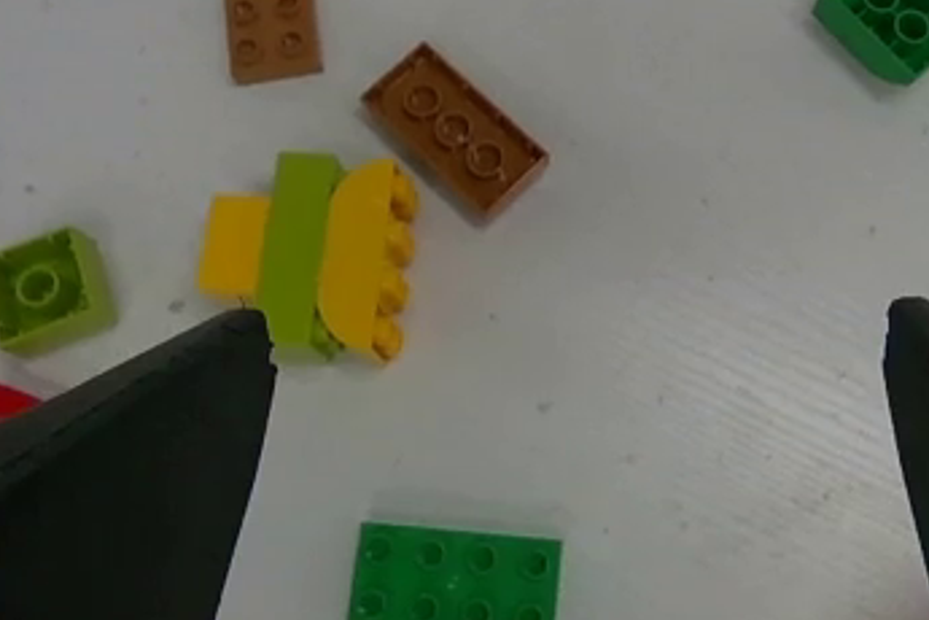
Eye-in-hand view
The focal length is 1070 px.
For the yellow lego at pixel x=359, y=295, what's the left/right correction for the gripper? The side offset from the fingertips to the yellow lego at pixel x=359, y=295 works out to 0.073 m left.
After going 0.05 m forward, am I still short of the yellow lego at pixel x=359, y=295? yes
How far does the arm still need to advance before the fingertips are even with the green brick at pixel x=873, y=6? For the fingertips to be even with the green brick at pixel x=873, y=6, the arm must advance 0.223 m.
